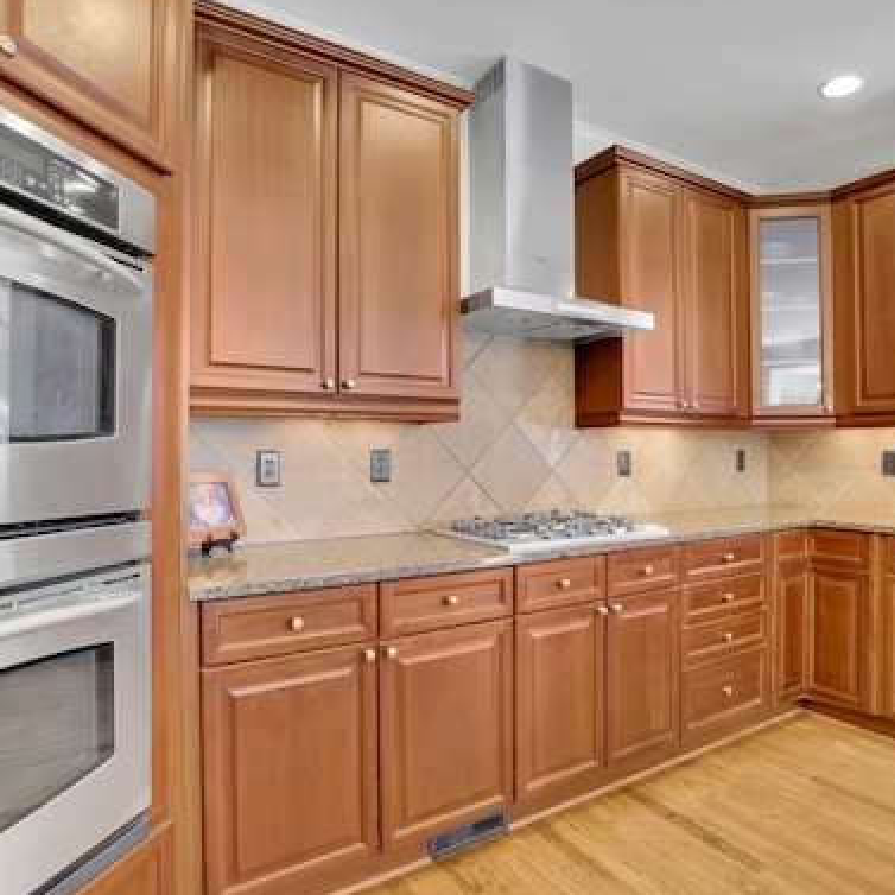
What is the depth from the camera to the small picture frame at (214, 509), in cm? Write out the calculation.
Edges: (208, 473), (208, 554)
Real span across the view ≈ 24.9 cm
Span in the image = 554 − 473 = 81 px
Focal length ≈ 670 px
Distance = focal length × real span ÷ span in the image = 670 × 24.9 ÷ 81 = 206.0 cm
